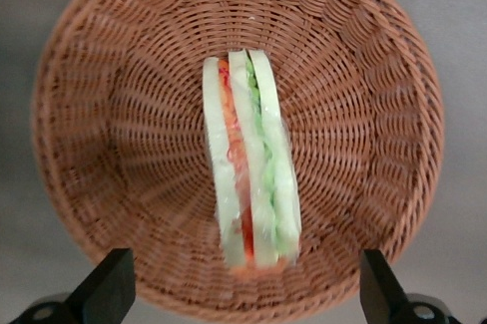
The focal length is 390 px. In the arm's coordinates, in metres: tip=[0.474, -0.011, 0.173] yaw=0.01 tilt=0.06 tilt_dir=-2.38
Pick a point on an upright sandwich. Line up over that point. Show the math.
Upright sandwich: at (251, 162)
Spot straight below the gripper: (262, 199)
Offset right in the picture ≈ -0.007 m
Offset up in the picture ≈ 0.018 m
Picture right, in the arm's axes = (cos(yaw), sin(yaw)) = (cos(0.01), sin(0.01)) = (1.000, 0.010)
Picture up, in the arm's axes = (-sin(yaw), cos(yaw)) = (-0.010, 1.000)
Move = offset right · picture right + offset up · picture up = -0.007 · (1.000, 0.010) + 0.018 · (-0.010, 1.000) = (-0.007, 0.018) m
Goal = tip + move = (0.474, -0.011) + (-0.007, 0.018) = (0.467, 0.007) m
Length of the move = √((-0.007)² + 0.018²) = 0.019 m
Lined up before the move (within 0.02 m)? 0.019 < 0.02, so yes
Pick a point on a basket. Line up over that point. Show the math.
Basket: at (107, 87)
Spot straight below the gripper: (262, 199)
Offset right in the picture ≈ -0.130 m
Offset up in the picture ≈ 0.057 m
Picture right, in the arm's axes = (cos(yaw), sin(yaw)) = (cos(0.01), sin(0.01)) = (1.000, 0.010)
Picture up, in the arm's axes = (-sin(yaw), cos(yaw)) = (-0.010, 1.000)
Move = offset right · picture right + offset up · picture up = -0.130 · (1.000, 0.010) + 0.057 · (-0.010, 1.000) = (-0.131, 0.056) m
Goal = tip + move = (0.474, -0.011) + (-0.131, 0.056) = (0.343, 0.045) m
Length of the move = √((-0.131)² + 0.056²) = 0.142 m
Lined up before the move (within 0.02 m)? 0.142 ≥ 0.02, so no
